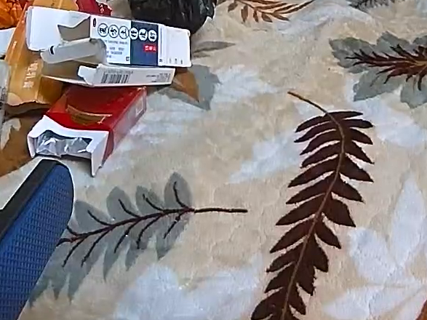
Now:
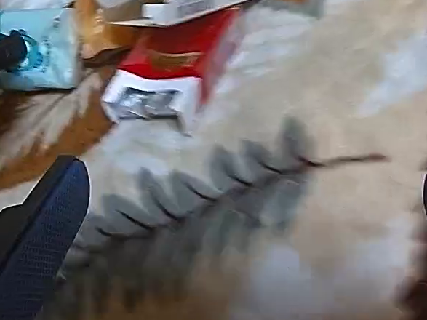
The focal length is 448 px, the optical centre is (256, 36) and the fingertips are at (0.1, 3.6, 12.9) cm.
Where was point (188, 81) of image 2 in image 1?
[101, 134]
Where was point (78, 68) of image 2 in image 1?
out of view
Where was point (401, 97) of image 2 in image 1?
[266, 173]
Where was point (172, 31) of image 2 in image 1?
[94, 93]
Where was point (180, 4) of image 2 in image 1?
[105, 72]
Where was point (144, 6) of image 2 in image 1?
[80, 67]
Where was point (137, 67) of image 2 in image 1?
[60, 116]
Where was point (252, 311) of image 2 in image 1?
[133, 312]
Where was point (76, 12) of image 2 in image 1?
[6, 65]
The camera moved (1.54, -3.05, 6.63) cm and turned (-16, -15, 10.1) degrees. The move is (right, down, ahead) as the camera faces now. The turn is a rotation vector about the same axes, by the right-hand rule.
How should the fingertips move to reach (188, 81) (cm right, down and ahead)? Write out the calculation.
Match in image 1: (101, 134)
Lens distortion: too large to triangulate
Depth ~ 23.6 cm
Right of the camera = (x - centre x) * depth / focal length = (188 - 256) * 23.6 / 448 = -3.6 cm
Down from the camera = (y - centre y) * depth / focal length = (81 - 36) * 23.6 / 448 = 2.4 cm
Offset = (right, down, depth) - fingertips = (-3.6, 2.4, 23.6) - (0.1, 3.6, 12.9) = (-3.7, -1.2, 10.7) cm
Is that point where the fingertips would close? no
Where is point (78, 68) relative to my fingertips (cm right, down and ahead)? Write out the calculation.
Match in image 1: out of view, so can't triangulate
Depth ~ 27.8 cm
Right of the camera ~ -11.7 cm
Down from the camera ~ 2.1 cm
Offset = (right, down, depth) - fingertips = (-11.7, 2.1, 27.8) - (0.1, 3.6, 12.9) = (-11.8, -1.5, 14.9) cm
Is that point where the fingertips would close? no
